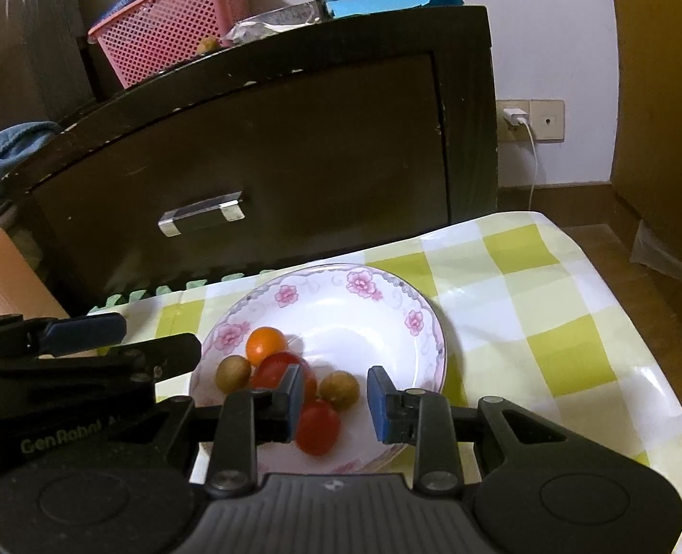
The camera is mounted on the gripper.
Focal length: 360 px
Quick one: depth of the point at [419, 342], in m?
Looks like 0.238 m.

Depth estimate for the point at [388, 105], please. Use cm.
I'd say 26.0 cm.

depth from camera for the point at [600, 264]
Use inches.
Looks like 25.5 in.

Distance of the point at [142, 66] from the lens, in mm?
The depth is 426 mm.

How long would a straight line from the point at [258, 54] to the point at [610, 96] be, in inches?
Somewhere around 30.0 in.

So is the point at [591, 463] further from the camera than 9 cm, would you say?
no

